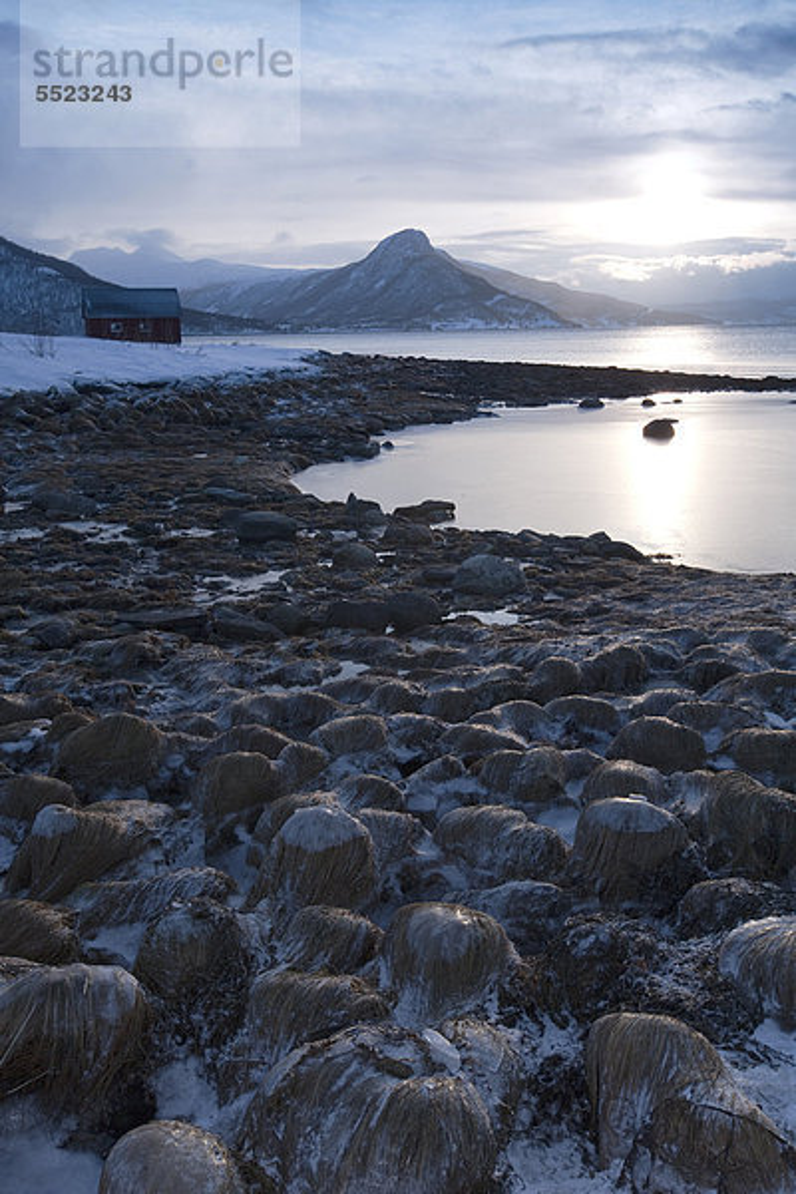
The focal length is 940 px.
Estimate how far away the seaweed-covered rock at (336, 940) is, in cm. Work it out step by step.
Edges: (282, 935), (378, 947)
True size: about 32.0 cm
Size in pixels = sqrt((378 - 282)^2 + (947 - 935)^2) = 97 px
Distance = focal length * true size / size in pixels = 940 * 32.0 / 97 = 310.1 cm
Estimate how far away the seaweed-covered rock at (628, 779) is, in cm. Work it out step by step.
Edges: (583, 786), (665, 786)
True size: about 36.2 cm
Size in pixels = 665 - 583 = 82 px
Distance = focal length * true size / size in pixels = 940 * 36.2 / 82 = 415.0 cm
